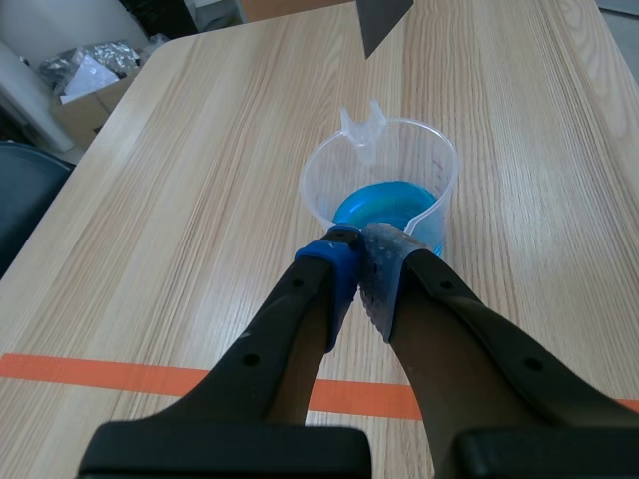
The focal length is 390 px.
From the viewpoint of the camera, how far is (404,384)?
24.2cm

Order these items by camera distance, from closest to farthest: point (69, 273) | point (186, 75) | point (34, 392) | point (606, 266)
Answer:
point (606, 266) → point (34, 392) → point (69, 273) → point (186, 75)

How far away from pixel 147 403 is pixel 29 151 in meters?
0.368

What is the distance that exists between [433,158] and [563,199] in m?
0.115

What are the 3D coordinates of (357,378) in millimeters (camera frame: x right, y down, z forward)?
(22, 85, 252)

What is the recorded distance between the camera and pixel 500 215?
0.975ft

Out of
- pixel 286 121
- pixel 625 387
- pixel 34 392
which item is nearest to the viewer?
pixel 625 387

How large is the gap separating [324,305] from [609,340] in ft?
0.727

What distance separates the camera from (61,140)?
2.018m

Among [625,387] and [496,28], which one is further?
[496,28]

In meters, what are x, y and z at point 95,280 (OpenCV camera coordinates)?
(-0.211, 0.032, 0.362)

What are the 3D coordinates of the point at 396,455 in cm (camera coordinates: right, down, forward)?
(4.2, 11.9, 22.1)

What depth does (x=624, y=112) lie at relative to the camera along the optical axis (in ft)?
1.069

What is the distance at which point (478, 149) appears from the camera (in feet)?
1.121

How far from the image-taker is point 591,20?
0.408 m

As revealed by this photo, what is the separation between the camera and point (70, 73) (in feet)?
6.395

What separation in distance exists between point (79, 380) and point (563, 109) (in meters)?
0.464

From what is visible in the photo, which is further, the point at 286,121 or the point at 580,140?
the point at 286,121

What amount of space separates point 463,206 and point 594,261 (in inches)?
3.78

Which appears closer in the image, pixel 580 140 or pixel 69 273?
pixel 580 140

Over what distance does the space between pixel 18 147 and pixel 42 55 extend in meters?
2.044

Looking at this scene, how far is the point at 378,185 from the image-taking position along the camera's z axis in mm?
287

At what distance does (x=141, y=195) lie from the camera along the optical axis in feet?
1.383
